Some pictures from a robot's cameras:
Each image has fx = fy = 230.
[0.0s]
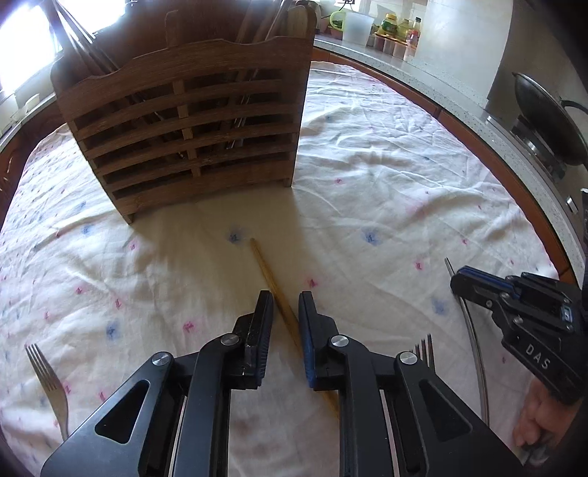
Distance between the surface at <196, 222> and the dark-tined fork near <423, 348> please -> 17.6 centimetres
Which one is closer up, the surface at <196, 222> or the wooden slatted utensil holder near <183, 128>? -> The wooden slatted utensil holder near <183, 128>
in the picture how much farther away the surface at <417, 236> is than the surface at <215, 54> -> 8.1 centimetres
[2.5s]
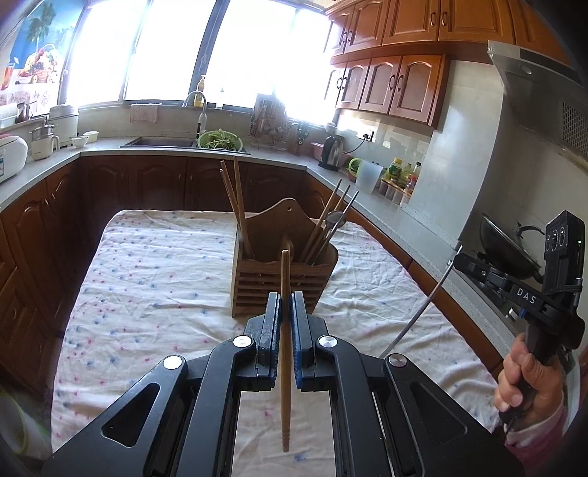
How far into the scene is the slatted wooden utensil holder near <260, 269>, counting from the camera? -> 30.5 centimetres
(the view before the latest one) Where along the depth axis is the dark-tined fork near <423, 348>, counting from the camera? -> 11.3 centimetres
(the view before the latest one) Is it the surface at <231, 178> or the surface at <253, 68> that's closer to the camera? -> The surface at <253, 68>
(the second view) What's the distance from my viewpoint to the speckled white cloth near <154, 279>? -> 36.3 centimetres
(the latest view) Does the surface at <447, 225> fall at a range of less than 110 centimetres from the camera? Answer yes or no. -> Yes
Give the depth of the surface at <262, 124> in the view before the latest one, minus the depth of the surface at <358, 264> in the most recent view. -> -45.1 centimetres
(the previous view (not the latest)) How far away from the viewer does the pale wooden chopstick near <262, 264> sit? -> 13.9 centimetres
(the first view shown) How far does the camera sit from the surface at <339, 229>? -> 15.8 centimetres
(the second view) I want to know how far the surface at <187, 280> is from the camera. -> 38.8 centimetres
